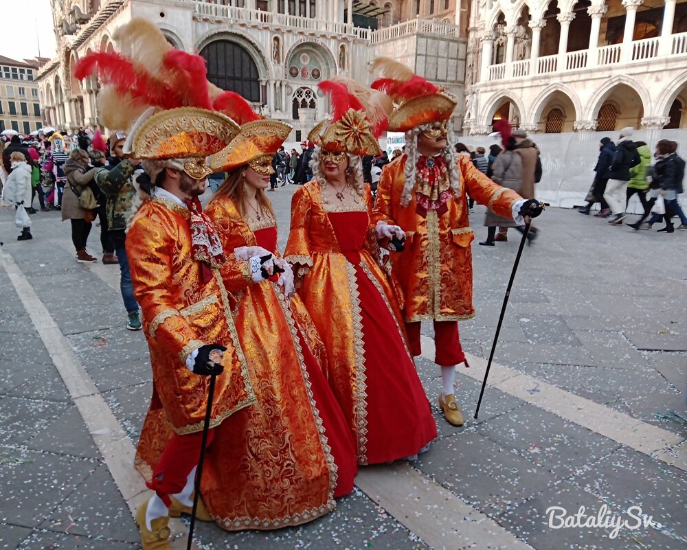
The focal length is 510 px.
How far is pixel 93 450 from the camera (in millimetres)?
2885

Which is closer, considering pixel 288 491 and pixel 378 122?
pixel 288 491

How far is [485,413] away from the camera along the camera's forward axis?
3314 mm

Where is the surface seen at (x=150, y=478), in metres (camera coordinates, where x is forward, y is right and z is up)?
(2.37, -0.89, -0.94)

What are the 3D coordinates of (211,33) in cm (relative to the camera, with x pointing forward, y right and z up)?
(2827, -722, 1324)

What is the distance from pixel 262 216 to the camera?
2486 millimetres

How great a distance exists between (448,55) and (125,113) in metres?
30.3

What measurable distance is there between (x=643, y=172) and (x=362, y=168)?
1021 centimetres

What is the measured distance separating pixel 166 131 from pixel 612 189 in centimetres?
1173

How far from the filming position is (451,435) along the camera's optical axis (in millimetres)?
3055

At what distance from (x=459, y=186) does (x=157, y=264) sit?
1853 mm

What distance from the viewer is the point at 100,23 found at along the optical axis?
98.1 ft

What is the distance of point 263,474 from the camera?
2.21m

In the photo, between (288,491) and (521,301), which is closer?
(288,491)

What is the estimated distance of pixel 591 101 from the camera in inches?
878

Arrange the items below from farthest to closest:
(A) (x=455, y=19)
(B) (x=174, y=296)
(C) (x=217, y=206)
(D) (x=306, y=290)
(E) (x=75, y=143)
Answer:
(A) (x=455, y=19) → (E) (x=75, y=143) → (D) (x=306, y=290) → (C) (x=217, y=206) → (B) (x=174, y=296)

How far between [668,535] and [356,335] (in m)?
1.65

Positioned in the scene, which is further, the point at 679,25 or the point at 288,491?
the point at 679,25

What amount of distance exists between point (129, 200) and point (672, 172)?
9993 millimetres

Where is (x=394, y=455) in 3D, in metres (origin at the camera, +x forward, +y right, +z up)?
(2.69, 0.27, -0.94)

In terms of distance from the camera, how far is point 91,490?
8.34 ft

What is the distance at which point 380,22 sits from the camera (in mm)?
37125

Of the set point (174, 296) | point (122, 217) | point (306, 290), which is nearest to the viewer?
point (174, 296)
